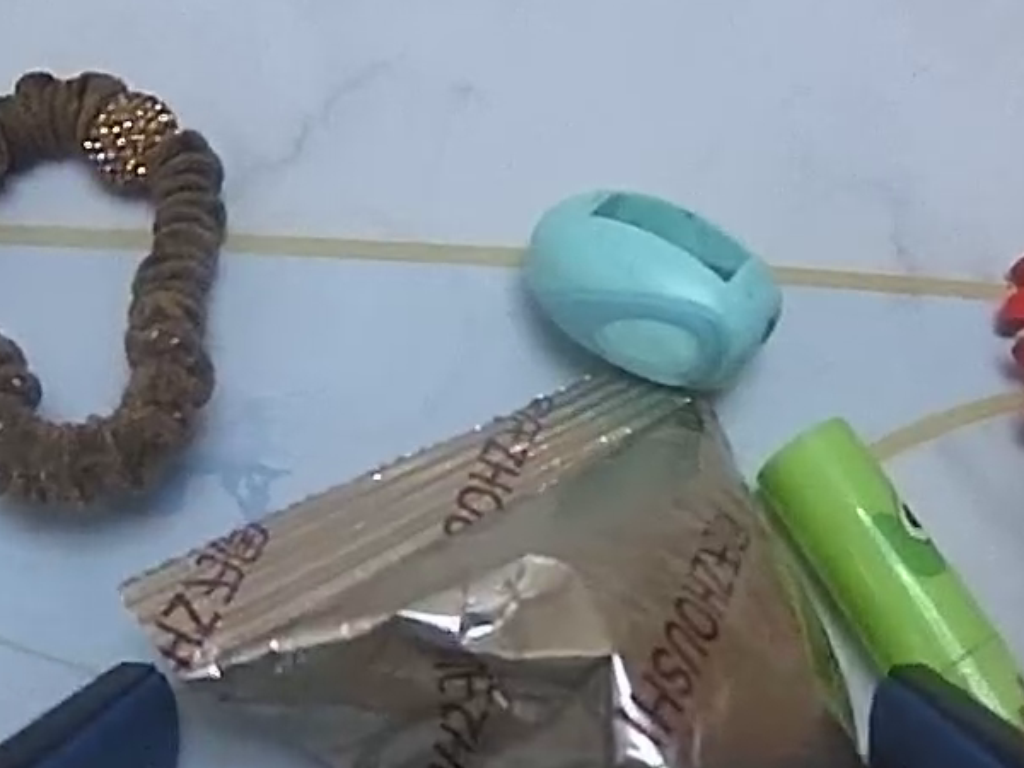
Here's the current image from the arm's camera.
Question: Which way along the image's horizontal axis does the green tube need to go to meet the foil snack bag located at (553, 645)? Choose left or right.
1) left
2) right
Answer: 1

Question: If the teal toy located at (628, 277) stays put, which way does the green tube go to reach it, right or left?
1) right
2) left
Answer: 2

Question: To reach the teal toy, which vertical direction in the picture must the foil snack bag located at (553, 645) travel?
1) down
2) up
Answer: 2

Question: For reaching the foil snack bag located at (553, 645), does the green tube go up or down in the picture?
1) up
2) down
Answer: 2

